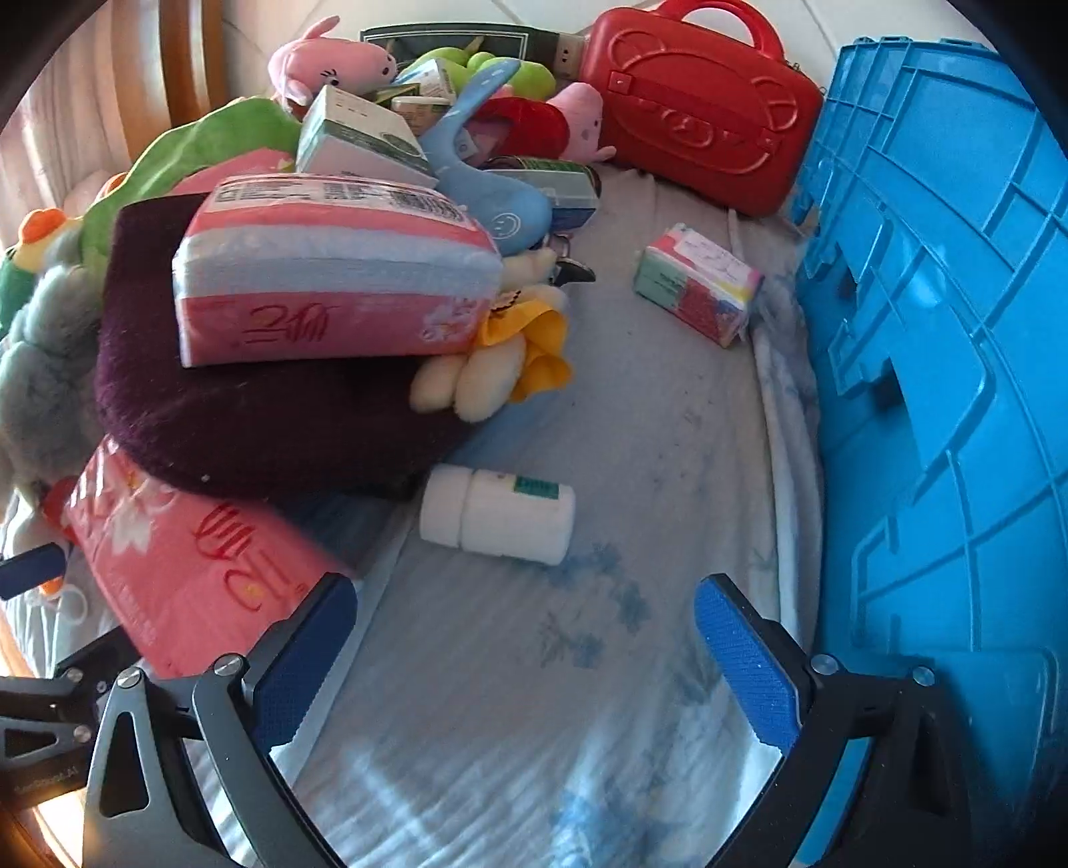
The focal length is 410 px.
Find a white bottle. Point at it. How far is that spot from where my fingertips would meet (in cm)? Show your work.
Where the fingertips would meet: pixel (531, 568), depth ≈ 12.9 cm
White bottle: pixel (497, 515), depth ≈ 15.3 cm
Ahead = object depth - fingertip depth = 15.3 - 12.9 = 2.4 cm
Right of the fingertips ≈ -1.3 cm
Down from the fingertips ≈ -1.4 cm
Distance = sqrt(ahead^2 + right^2 + down^2) = sqrt(2.4^2 + (-1.3)^2 + (-1.4)^2) = 3.1 cm
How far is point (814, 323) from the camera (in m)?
0.28
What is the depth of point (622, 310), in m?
0.27
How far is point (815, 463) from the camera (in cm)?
21.8
